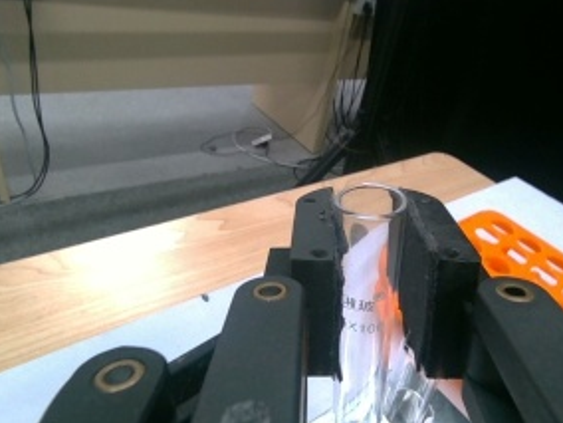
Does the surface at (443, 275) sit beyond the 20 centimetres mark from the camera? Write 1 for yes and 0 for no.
0
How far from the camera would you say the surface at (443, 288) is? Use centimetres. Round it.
8 centimetres
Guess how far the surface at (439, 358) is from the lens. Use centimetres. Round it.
8 centimetres
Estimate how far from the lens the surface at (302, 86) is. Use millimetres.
1838 millimetres
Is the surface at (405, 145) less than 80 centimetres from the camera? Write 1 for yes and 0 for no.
0
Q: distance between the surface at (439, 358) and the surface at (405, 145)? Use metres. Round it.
1.43 metres
